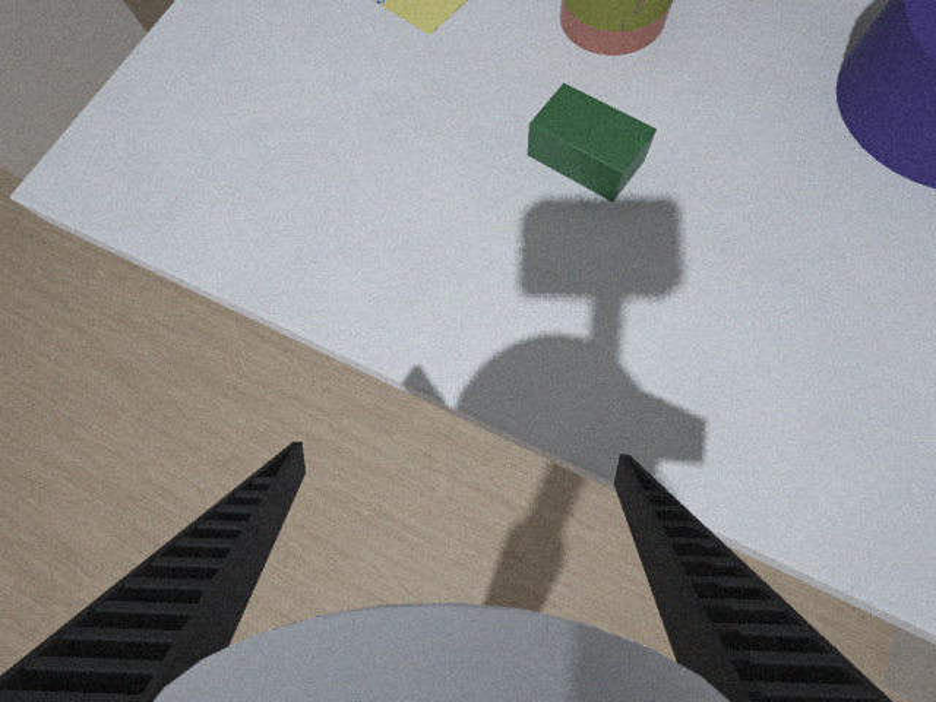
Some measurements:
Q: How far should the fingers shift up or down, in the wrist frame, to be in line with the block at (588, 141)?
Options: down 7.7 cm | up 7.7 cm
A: up 7.7 cm
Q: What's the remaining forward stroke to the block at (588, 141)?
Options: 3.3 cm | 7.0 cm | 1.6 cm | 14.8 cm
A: 14.8 cm
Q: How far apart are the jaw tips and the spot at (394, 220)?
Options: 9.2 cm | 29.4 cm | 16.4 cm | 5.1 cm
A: 16.4 cm
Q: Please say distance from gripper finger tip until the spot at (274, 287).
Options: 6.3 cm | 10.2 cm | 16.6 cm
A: 16.6 cm
